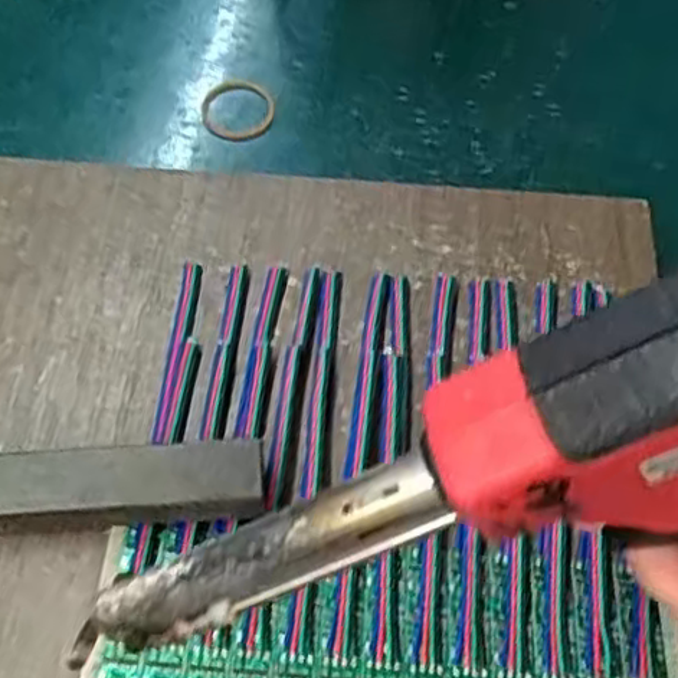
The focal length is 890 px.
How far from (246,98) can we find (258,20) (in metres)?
0.048

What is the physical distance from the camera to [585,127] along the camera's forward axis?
39.5cm

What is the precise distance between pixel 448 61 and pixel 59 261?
0.673 ft

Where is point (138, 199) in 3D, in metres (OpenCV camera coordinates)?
(-0.074, -0.052, 0.326)

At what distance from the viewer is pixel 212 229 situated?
318mm

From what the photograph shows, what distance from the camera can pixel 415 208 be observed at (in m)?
0.327

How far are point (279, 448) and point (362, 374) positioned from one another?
0.036m

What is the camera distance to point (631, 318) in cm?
15.8

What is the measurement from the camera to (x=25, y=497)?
0.818 feet

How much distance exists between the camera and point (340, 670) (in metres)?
0.245

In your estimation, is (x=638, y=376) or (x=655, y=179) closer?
(x=638, y=376)

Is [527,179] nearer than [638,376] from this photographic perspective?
No

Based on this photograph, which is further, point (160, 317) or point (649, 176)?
point (649, 176)

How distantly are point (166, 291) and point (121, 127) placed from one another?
0.374 ft

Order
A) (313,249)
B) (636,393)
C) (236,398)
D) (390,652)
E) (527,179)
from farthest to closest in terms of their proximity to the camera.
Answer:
1. (527,179)
2. (313,249)
3. (236,398)
4. (390,652)
5. (636,393)

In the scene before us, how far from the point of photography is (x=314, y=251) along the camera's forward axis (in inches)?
12.45

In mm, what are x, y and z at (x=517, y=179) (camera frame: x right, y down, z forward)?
(76, -68, 381)

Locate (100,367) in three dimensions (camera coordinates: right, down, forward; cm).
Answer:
(-7.9, 1.0, 29.2)

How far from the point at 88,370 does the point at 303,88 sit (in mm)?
179

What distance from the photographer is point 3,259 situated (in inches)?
12.24

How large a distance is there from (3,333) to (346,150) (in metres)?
0.165

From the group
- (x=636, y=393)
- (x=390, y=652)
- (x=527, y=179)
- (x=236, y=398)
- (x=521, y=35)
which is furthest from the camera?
(x=521, y=35)

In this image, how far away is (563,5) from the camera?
43.4cm
